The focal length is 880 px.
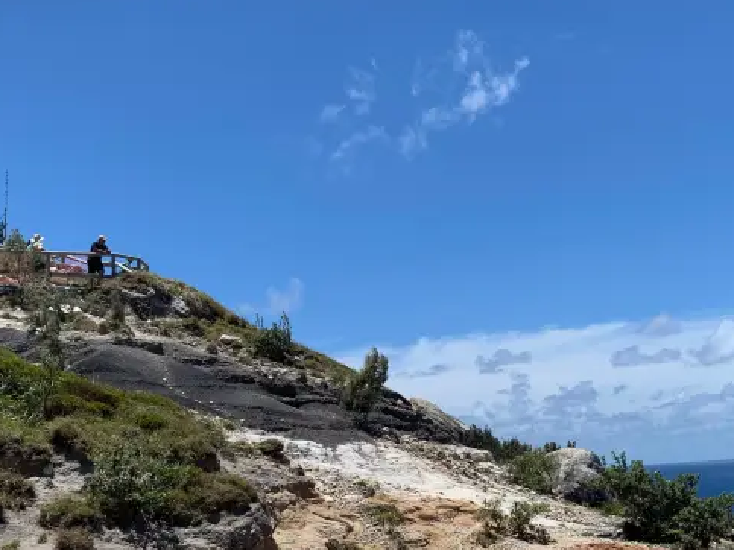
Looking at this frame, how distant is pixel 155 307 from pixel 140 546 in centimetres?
2360

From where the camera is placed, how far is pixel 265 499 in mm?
16099

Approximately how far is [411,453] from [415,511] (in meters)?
7.05

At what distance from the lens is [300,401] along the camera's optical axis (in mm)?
27925

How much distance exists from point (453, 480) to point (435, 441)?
6.37 m

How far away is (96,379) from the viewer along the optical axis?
2468cm

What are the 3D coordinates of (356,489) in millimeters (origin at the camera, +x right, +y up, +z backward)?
(-215, -4745, -19344)

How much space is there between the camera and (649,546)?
641 inches

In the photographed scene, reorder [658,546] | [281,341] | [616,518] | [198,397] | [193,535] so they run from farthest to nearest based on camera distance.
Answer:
[281,341] > [198,397] > [616,518] > [658,546] > [193,535]

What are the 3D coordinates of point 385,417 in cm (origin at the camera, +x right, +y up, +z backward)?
(62, -466, -2865)

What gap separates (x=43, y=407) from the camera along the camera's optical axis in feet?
55.4

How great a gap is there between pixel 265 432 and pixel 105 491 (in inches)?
417

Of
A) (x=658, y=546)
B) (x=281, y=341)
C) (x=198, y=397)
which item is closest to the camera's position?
(x=658, y=546)

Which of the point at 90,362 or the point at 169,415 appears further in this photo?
the point at 90,362

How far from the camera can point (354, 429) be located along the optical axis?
1042 inches

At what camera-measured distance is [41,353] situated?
935 inches

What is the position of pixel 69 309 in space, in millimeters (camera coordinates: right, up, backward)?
(-10637, -1240, -32116)

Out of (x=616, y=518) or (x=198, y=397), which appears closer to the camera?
(x=616, y=518)

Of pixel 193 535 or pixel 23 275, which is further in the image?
pixel 23 275

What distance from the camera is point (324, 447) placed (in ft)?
75.3

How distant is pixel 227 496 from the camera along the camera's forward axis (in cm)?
1392

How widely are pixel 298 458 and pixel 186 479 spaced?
301 inches

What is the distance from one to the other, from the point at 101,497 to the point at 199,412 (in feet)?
35.7
